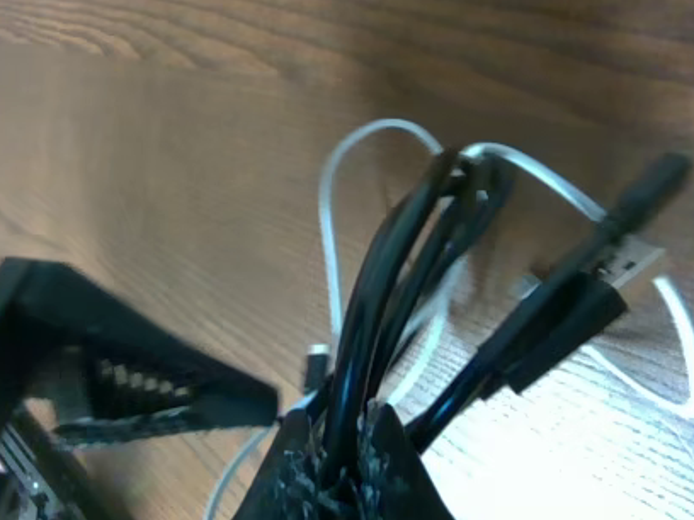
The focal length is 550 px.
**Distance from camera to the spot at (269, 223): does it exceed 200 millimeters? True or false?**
true

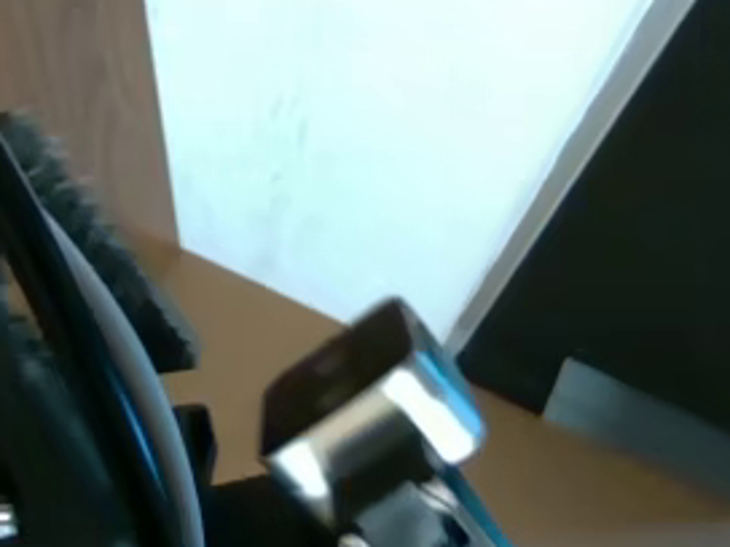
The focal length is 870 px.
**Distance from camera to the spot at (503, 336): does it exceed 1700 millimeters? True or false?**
false

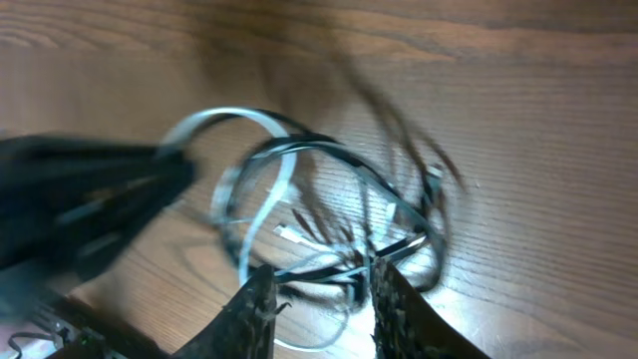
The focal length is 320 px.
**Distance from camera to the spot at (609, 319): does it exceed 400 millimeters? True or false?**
false

